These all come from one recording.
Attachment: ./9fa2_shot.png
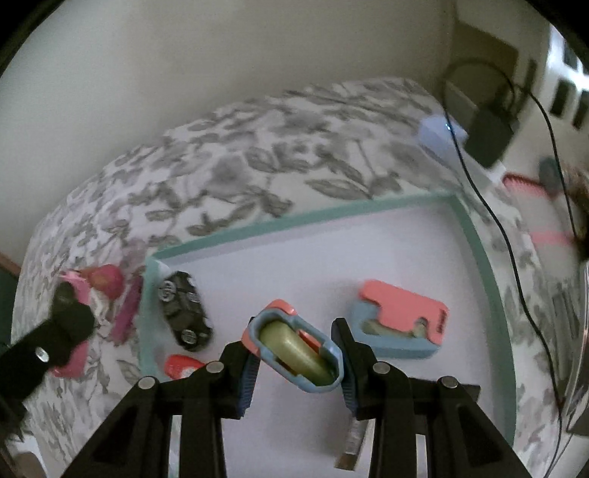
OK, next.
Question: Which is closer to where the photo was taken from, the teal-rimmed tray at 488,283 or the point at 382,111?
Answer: The teal-rimmed tray at 488,283

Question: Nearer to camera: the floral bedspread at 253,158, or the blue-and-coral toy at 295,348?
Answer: The blue-and-coral toy

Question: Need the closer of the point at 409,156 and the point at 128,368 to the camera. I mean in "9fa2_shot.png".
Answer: The point at 128,368

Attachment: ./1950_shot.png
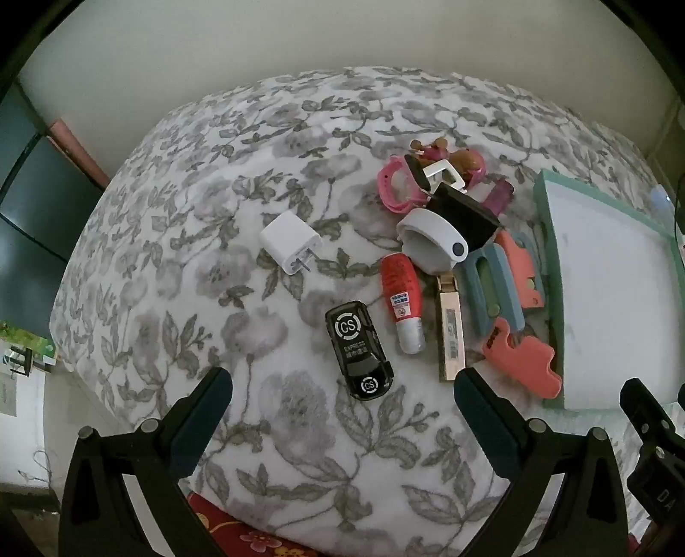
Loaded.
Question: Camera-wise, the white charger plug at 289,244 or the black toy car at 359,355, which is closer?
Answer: The black toy car

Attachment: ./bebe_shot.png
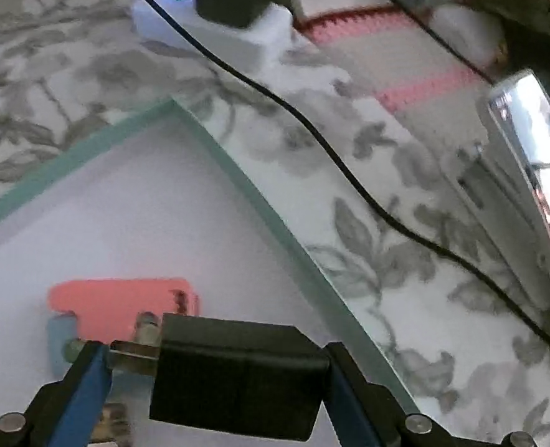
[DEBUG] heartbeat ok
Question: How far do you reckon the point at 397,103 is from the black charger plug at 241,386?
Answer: 0.220 m

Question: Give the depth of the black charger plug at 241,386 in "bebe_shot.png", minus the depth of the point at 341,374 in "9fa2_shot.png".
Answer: 0.020 m

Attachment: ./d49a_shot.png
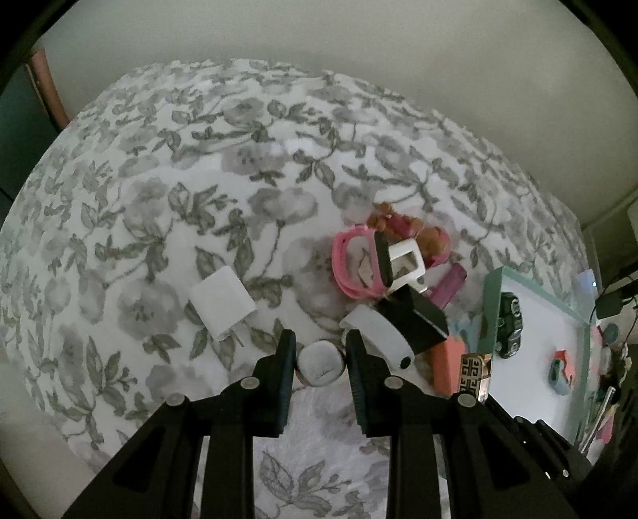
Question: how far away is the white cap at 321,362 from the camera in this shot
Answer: 0.104 m

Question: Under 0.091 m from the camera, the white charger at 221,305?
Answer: No

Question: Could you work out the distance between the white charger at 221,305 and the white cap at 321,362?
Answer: 0.094 m

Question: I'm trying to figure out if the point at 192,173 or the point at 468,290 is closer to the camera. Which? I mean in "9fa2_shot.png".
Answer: The point at 468,290

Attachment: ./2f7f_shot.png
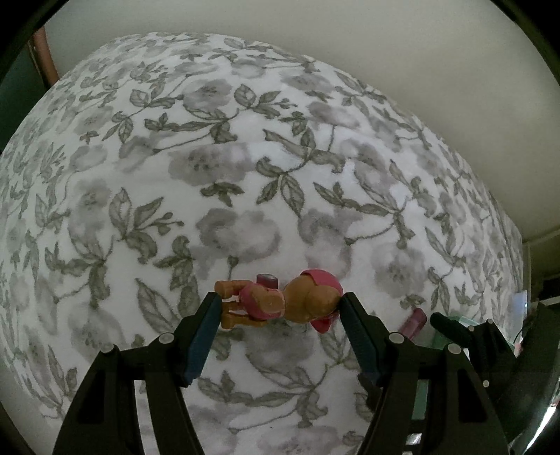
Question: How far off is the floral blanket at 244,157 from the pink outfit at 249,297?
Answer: 0.129 m

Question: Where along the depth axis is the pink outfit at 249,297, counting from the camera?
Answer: 0.106 m

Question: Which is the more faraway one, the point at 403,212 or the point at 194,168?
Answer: The point at 403,212

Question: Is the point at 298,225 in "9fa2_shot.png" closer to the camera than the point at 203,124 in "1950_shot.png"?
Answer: Yes

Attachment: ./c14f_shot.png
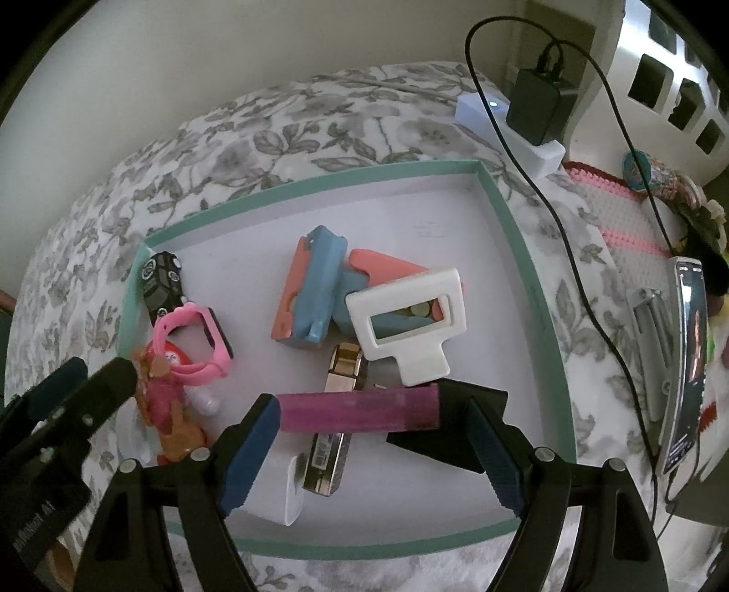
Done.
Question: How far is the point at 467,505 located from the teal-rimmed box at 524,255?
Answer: 0.148 m

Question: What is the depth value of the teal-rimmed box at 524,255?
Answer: 0.145 m

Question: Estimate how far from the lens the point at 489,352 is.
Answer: 0.153 m

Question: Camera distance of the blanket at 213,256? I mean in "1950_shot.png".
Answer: 0.252 m

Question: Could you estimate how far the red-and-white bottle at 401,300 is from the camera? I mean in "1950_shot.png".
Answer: 0.182 m

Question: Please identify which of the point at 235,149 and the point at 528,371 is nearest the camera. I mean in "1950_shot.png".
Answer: The point at 528,371

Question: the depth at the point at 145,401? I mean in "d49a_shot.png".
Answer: 0.150 m

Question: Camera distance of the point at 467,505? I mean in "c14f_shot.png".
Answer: 0.127 m

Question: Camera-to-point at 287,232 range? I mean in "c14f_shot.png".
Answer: 0.192 m

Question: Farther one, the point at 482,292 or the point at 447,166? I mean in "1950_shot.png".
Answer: The point at 447,166

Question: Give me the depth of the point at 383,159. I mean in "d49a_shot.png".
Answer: 0.262 m

